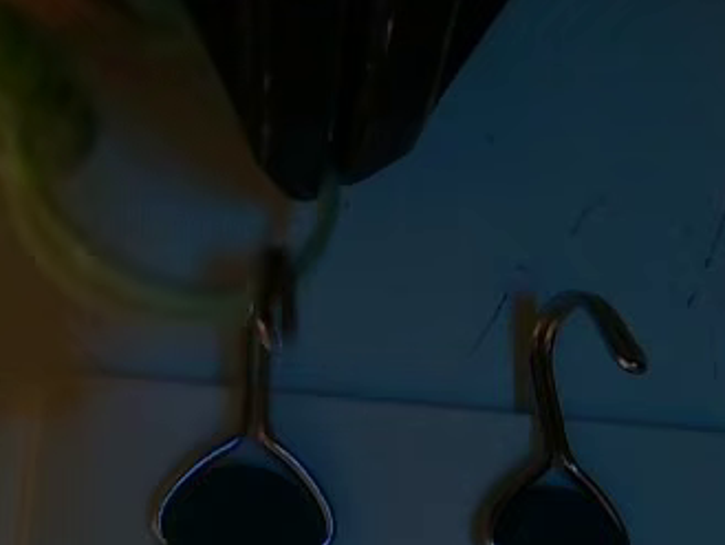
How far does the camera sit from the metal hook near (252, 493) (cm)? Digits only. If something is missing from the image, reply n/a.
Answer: 11.1
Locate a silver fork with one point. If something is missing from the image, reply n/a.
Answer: n/a
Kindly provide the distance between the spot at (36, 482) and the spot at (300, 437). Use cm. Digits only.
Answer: 3.4
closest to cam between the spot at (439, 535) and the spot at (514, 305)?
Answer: spot at (439, 535)
